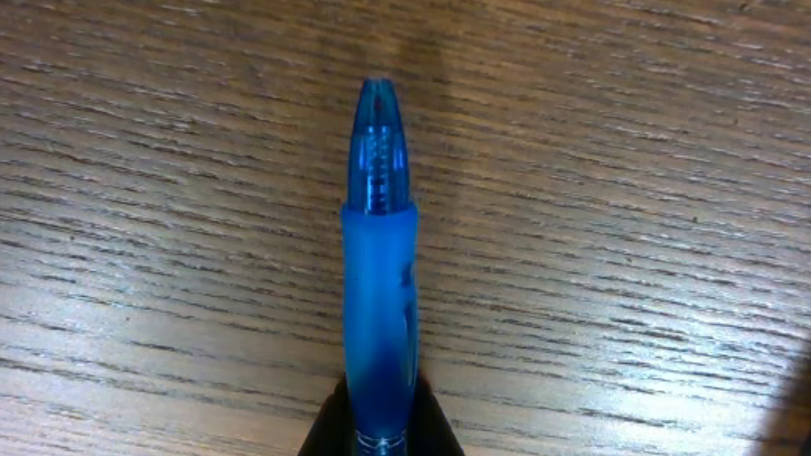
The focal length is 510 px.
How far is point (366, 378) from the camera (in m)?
0.08
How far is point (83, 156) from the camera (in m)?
0.08
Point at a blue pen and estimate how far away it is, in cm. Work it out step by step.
Pixel: (380, 210)
Edge pixels: (344, 299), (416, 299)
Apparent size = 416 − 344 = 72 px
Real size ≈ 1.1 cm
Depth = focal length × real size ÷ apparent size = 510 × 1.1 ÷ 72 = 7.8 cm
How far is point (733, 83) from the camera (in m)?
0.07
